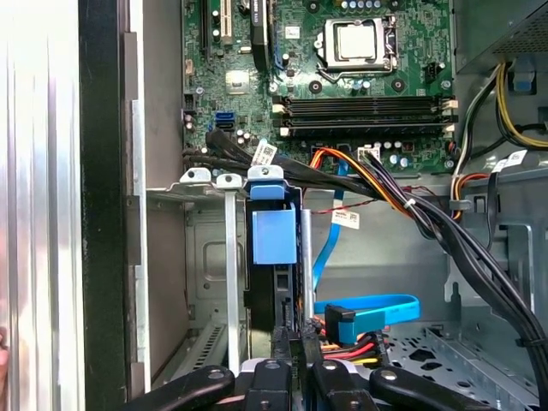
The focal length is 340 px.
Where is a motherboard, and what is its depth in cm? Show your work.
Location: (305, 76)
Endpoints: (183, 86), (451, 86)
Span in pixels = 451 - 183 = 268 px
Actual span ≈ 24.2 cm
Distance = focal length · actual span / span in pixels = 340 · 24.2 / 268 = 30.7 cm
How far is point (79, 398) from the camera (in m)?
0.324
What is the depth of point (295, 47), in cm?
30.7
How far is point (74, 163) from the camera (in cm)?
32.5
